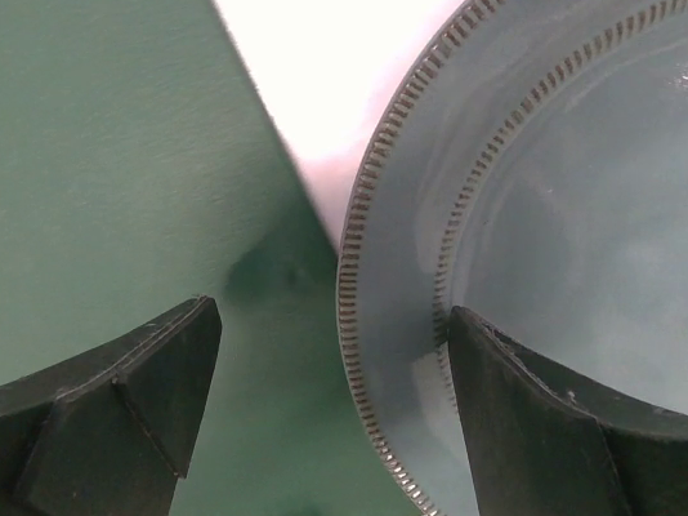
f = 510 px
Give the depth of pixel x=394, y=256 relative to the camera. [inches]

5.3in.

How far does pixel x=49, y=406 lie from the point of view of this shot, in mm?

70mm.

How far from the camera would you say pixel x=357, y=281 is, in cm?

13.6cm.

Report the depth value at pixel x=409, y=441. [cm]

15.1cm.

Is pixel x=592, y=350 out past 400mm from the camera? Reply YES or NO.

NO.

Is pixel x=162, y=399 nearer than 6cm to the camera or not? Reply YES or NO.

NO.

